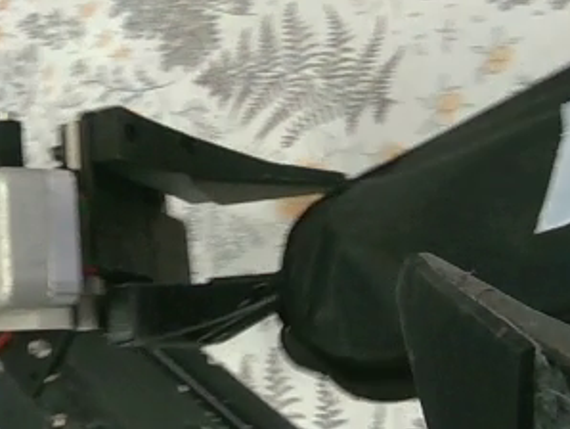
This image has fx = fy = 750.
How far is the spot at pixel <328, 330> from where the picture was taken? 31.7 centimeters
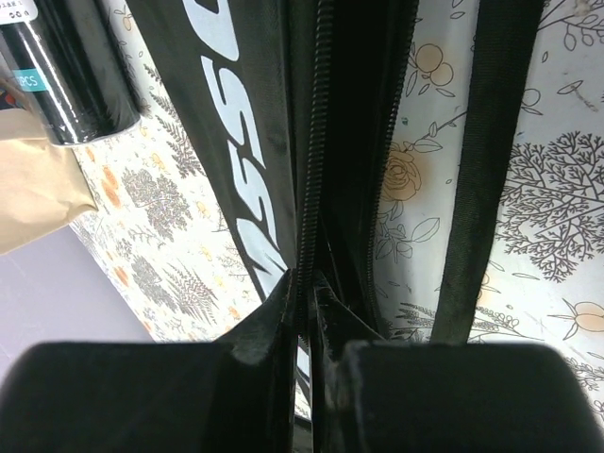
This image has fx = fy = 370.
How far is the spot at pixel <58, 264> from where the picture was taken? 76.3 centimeters
